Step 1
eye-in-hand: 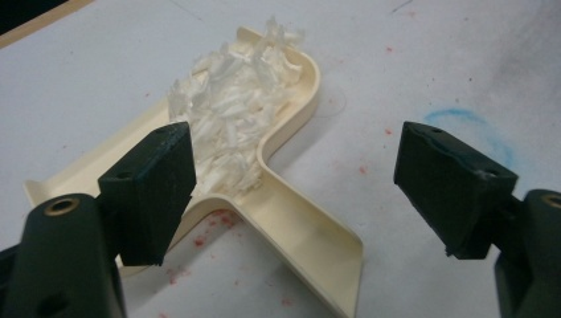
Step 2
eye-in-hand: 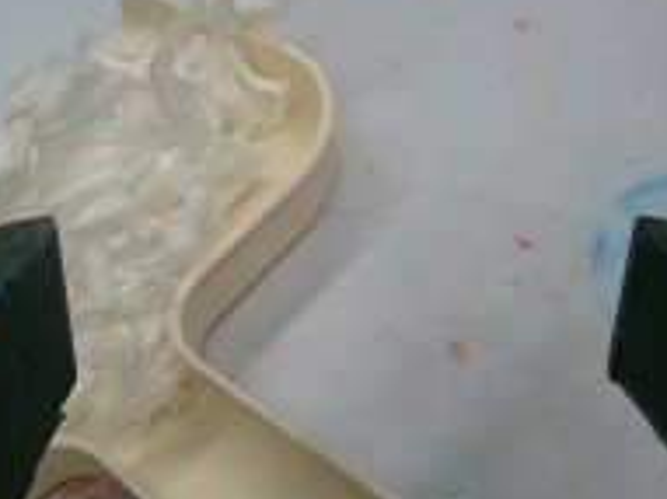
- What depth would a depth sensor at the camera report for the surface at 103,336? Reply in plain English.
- Seen from the camera, the surface at 103,336 lies at a depth of 5.7 inches.
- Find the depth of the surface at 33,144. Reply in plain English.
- The surface at 33,144 is at a depth of 6.0 inches.
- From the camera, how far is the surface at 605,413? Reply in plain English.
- The depth of the surface at 605,413 is 5.5 inches.
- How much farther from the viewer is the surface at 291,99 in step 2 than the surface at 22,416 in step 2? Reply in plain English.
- The surface at 291,99 in step 2 sits deeper in the scene than the surface at 22,416 in step 2, by 3.7 inches.
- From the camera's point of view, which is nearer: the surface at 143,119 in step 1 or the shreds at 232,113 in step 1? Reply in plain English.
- In the comparison between the surface at 143,119 in step 1 and the shreds at 232,113 in step 1, the closer to the camera is the shreds at 232,113 in step 1.
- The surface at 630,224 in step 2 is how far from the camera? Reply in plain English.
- Relative to the camera, the surface at 630,224 in step 2 sits at a depth of 6.4 inches.
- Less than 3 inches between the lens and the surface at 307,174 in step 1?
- nope
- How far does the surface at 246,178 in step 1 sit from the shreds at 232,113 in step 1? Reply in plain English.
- As the crow flies, the shreds at 232,113 in step 1 to the surface at 246,178 in step 1 is 1.4 inches.
